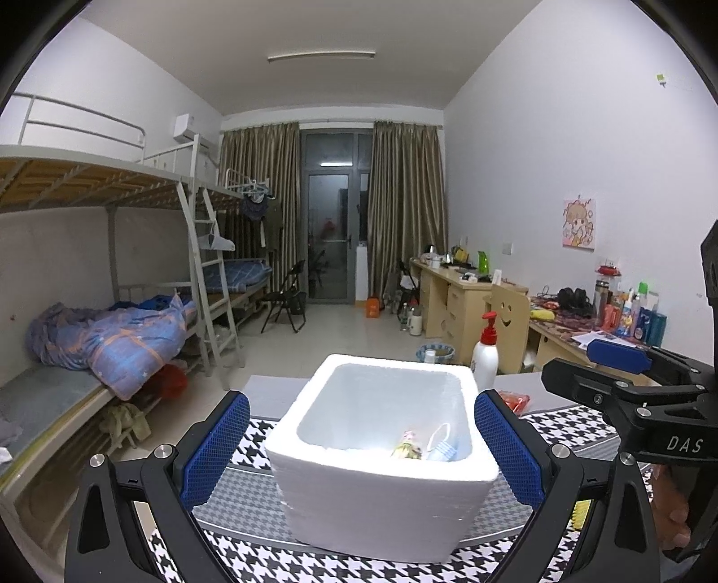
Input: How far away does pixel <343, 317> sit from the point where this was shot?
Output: approx. 3421 mm
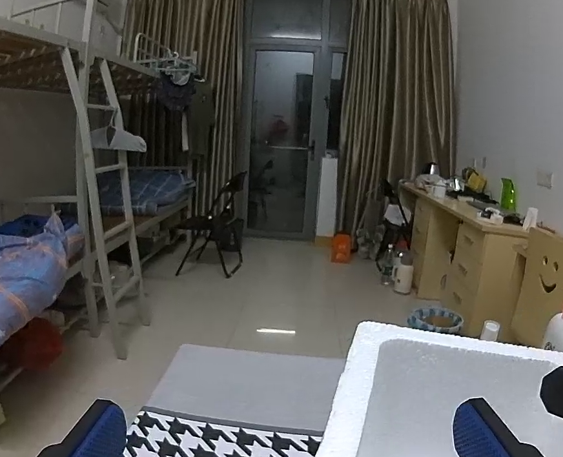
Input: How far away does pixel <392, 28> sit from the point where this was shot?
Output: approx. 3389 mm
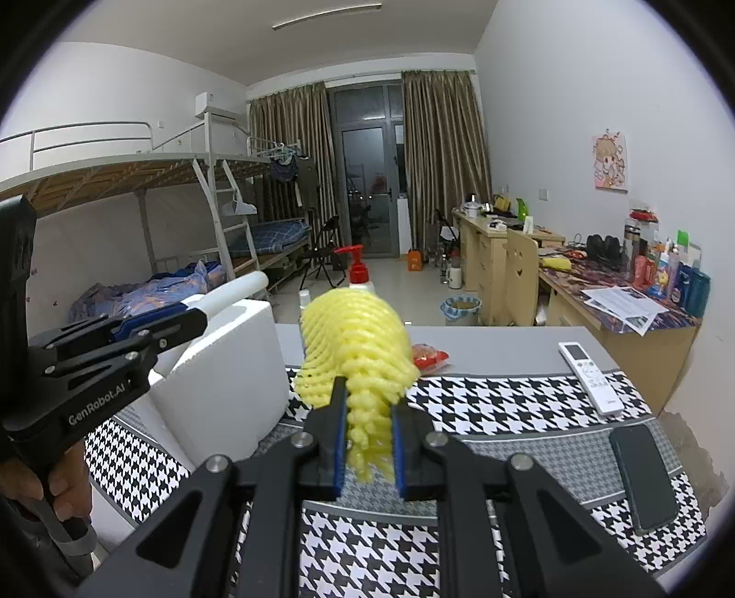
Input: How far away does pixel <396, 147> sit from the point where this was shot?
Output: approx. 3269 mm
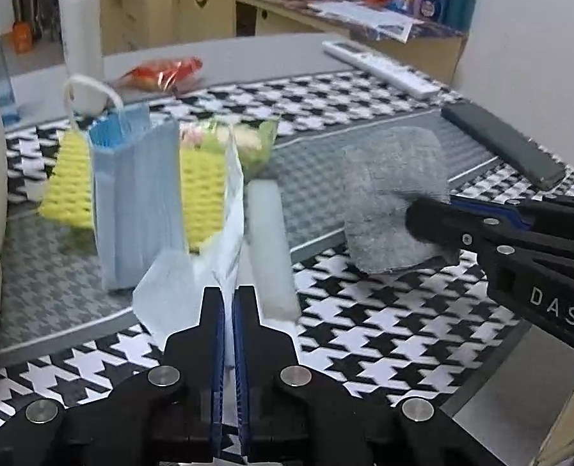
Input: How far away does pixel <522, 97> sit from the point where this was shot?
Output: approx. 981 mm
